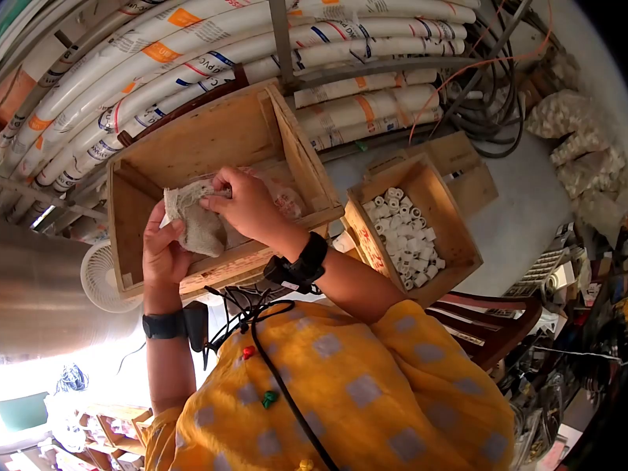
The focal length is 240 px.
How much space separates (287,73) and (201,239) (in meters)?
0.590

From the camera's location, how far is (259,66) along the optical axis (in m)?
0.585

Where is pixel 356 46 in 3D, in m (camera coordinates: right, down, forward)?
(0.160, -0.615, 0.609)

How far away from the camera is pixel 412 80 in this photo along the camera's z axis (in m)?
0.917

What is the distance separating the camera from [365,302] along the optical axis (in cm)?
31.0

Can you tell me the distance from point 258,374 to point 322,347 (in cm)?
7.9

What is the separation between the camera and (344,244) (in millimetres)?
855

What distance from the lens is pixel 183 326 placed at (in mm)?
299

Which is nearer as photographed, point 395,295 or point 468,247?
point 395,295

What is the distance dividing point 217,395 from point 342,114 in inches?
47.20

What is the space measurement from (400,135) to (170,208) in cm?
135.1

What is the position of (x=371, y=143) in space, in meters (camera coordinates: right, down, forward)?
(0.352, -0.538, 1.338)

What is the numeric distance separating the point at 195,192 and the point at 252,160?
1.223ft

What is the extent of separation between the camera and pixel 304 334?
0.259 meters

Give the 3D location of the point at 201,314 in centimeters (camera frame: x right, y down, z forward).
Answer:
(-16.0, 11.5, 30.8)

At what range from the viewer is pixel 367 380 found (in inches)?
7.09

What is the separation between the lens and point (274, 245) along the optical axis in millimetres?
295

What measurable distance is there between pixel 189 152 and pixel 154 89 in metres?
0.278

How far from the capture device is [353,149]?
1373 mm
